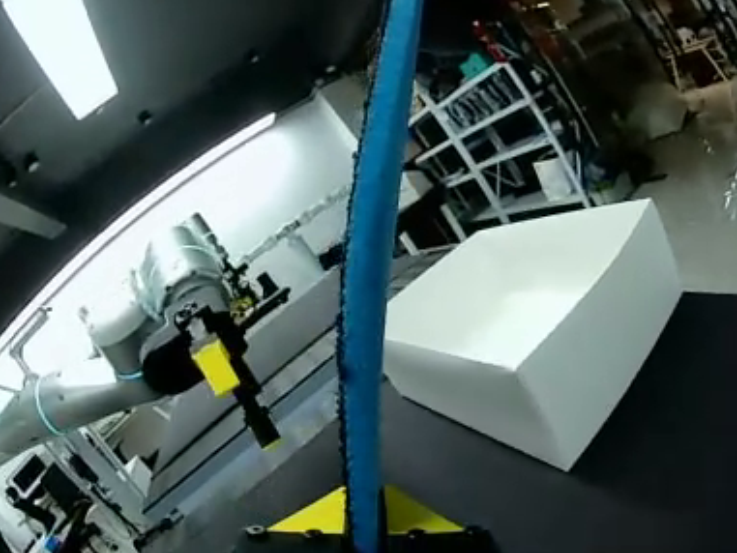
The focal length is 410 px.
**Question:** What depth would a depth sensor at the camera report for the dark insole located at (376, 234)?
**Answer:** roughly 7.5 cm

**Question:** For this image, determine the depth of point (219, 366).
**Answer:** roughly 28.9 cm

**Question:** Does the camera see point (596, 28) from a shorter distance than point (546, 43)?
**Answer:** no

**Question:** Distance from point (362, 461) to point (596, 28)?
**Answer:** roughly 564.5 cm

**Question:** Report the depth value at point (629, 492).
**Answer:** roughly 26.0 cm

